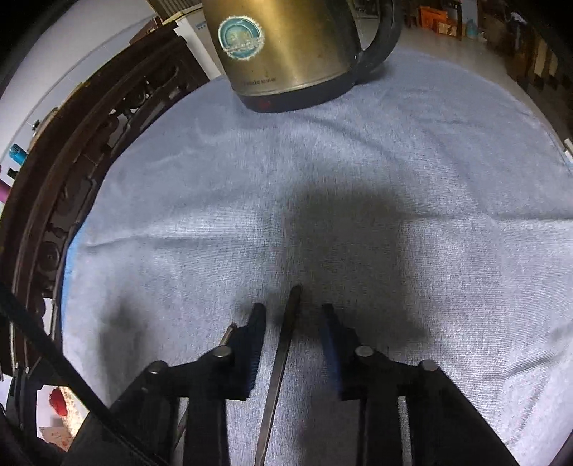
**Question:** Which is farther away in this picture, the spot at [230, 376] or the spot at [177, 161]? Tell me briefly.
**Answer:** The spot at [177, 161], it's more distant.

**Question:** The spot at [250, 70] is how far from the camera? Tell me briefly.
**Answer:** Maybe 15.4 cm.

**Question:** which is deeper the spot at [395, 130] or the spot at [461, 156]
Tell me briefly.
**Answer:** It would be the spot at [395, 130].

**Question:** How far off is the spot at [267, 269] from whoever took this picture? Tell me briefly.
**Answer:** It's about 14.5 cm away.

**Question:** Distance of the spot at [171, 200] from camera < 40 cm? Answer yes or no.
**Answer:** yes

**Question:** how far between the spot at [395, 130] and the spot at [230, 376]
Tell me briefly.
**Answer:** Around 20.9 cm.

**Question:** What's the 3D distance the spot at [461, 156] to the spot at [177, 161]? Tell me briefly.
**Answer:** 29.8 cm

